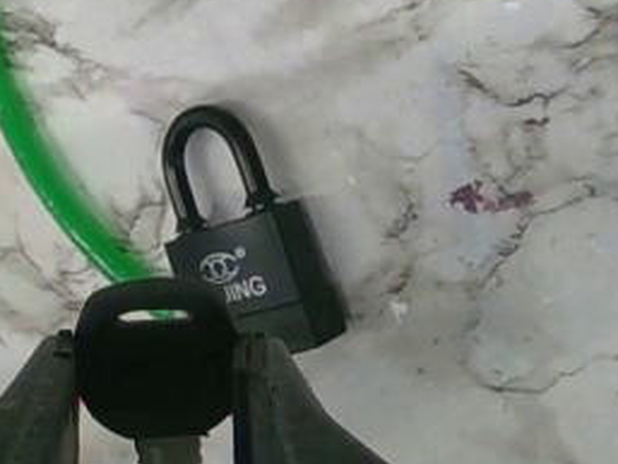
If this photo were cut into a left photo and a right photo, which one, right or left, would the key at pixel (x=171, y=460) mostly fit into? left
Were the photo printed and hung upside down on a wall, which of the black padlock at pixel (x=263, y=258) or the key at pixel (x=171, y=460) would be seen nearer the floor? the black padlock
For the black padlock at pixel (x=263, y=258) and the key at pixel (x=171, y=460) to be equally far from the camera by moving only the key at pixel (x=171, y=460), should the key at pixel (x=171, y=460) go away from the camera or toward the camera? away from the camera
